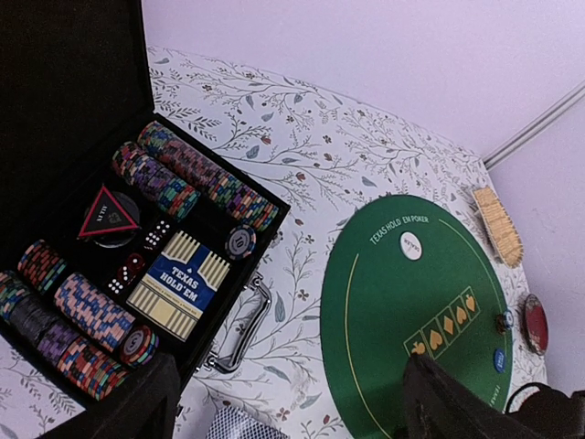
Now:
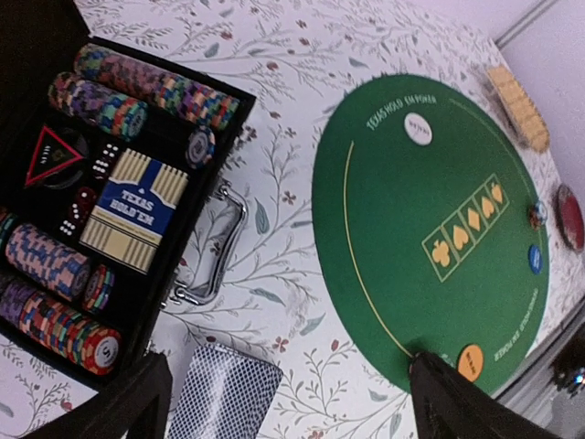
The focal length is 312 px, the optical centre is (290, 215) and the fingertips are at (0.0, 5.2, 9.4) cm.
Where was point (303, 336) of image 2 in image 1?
[302, 409]
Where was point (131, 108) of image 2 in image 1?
[190, 196]
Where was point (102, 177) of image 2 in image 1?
[152, 249]
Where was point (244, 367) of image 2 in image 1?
[255, 429]
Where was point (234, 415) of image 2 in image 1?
out of view
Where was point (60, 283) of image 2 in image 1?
[109, 335]
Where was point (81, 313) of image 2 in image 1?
[121, 364]
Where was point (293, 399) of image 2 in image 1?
out of view
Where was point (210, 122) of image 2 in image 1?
[252, 222]
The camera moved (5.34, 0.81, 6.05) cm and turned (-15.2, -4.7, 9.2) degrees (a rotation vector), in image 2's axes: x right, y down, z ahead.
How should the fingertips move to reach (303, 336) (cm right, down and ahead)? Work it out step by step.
In image 1: (302, 409)
Lens distortion: too large to triangulate
Estimated depth ≈ 27.4 cm
Right of the camera ≈ 1.3 cm
Down from the camera ≈ 11.2 cm
From the fingertips = (right, down, depth) - fingertips = (1.3, 11.2, 27.4) - (0.0, 5.2, 9.4) = (1.3, 6.0, 18.0) cm
If I closed now, would that point be between the fingertips? no
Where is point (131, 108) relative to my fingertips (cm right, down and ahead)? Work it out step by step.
In image 1: (190, 196)
Lens distortion: too large to triangulate
Estimated depth ≈ 23.6 cm
Right of the camera ≈ -13.8 cm
Down from the camera ≈ -9.3 cm
From the fingertips = (right, down, depth) - fingertips = (-13.8, -9.3, 23.6) - (0.0, 5.2, 9.4) = (-13.8, -14.5, 14.2) cm
If I closed now, would that point be between the fingertips? no
